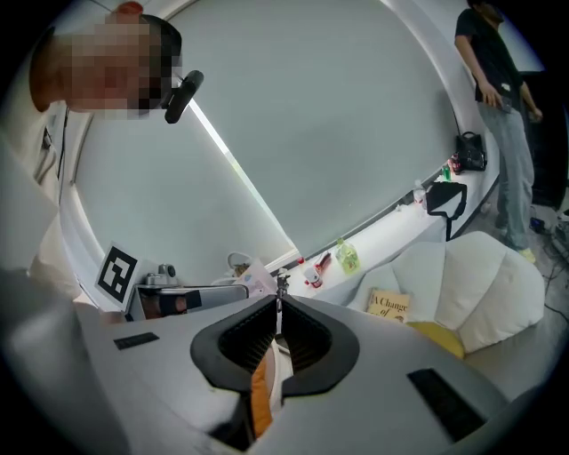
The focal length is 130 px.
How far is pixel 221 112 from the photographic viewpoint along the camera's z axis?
0.478m

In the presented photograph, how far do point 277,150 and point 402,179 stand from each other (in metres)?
0.718

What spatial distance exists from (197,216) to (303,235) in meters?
0.626

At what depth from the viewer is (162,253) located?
2.600 ft

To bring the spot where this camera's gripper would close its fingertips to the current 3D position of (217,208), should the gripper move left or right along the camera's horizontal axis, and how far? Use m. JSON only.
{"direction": "left", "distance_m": 0.368}

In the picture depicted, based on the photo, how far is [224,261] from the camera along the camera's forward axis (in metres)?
0.858

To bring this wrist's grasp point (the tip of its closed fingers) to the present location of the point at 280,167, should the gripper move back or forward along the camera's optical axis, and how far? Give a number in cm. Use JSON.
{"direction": "forward", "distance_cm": 47.8}

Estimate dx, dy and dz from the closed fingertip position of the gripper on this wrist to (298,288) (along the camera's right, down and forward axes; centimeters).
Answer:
(9.6, 31.4, 64.1)

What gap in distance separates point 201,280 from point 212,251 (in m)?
0.319

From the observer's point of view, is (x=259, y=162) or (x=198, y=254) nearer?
(x=259, y=162)

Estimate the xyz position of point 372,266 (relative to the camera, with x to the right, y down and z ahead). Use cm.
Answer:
(44.2, 19.8, 57.6)

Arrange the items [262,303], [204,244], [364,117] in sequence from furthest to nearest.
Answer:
[204,244], [364,117], [262,303]

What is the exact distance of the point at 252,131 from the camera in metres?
0.522

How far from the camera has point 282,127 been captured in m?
0.518

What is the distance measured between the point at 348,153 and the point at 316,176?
19.7cm

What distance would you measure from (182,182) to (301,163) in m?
0.655

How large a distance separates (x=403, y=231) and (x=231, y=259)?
1.067 meters

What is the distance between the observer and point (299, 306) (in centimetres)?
8.5

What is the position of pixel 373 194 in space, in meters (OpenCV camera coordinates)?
(0.490, -0.173, 0.637)

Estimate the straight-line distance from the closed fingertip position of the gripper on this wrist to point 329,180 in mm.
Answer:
617

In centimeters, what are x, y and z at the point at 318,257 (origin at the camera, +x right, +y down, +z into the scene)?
(21.9, 19.2, 80.1)

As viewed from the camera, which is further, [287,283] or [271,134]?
[287,283]

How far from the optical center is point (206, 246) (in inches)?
31.62

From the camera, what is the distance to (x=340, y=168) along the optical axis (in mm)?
588

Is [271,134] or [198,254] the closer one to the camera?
[271,134]

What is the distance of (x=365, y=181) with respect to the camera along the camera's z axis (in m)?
0.613

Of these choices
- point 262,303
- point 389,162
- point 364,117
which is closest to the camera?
point 262,303
